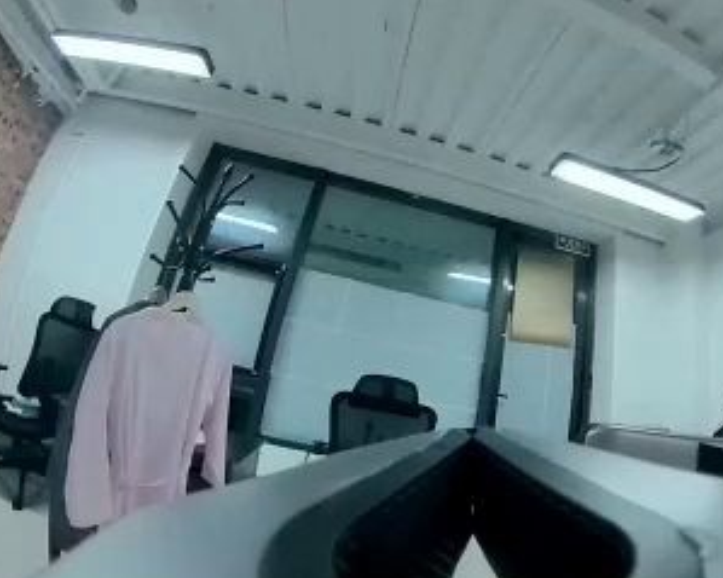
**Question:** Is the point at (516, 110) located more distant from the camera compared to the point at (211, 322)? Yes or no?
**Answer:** no

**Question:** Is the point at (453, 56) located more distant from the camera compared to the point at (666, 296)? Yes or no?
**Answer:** no

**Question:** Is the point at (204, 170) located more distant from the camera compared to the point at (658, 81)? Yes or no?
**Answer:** yes

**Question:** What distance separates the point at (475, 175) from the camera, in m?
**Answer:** ~2.58 meters

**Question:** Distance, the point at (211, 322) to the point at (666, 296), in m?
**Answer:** ~3.70 meters

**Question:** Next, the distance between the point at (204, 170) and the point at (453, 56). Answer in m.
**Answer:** ~2.15 meters

